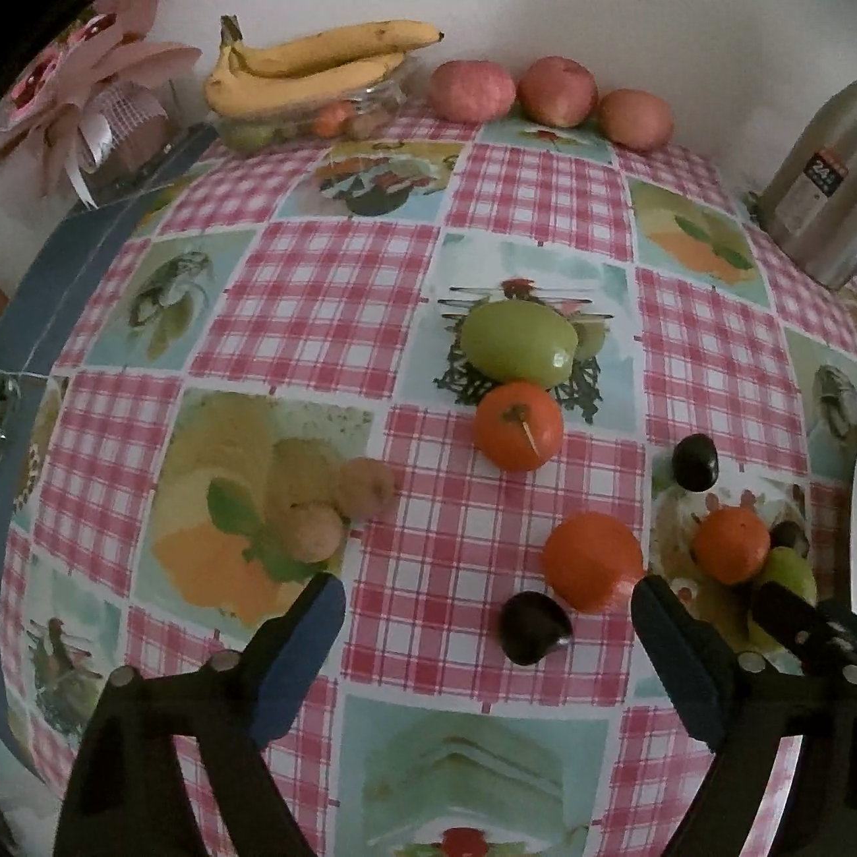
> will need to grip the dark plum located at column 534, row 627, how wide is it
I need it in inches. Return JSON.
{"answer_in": 1.1}
